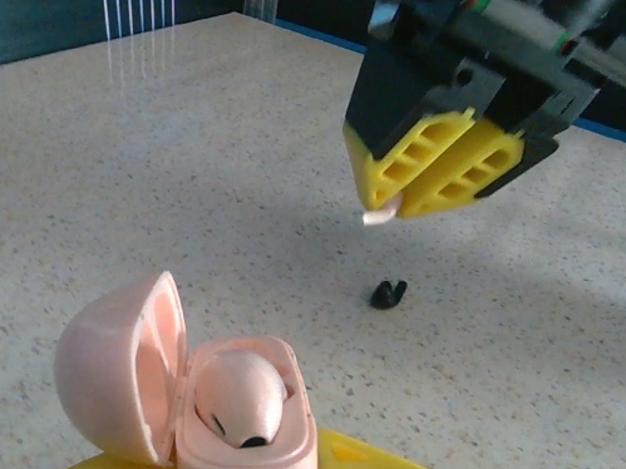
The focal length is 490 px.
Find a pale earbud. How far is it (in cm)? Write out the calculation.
Location: (241, 393)
Edge pixels: (196, 398), (285, 398)
Span in the image = 285 − 196 = 89 px
Real span ≈ 1.3 cm
Distance = focal length × real span ÷ span in the image = 490 × 1.3 ÷ 89 = 7.2 cm
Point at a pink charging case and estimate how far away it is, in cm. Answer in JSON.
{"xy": [122, 364], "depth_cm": 6.1}
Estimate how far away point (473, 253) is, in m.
0.338
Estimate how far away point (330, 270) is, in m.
0.310
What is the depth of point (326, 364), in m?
0.254
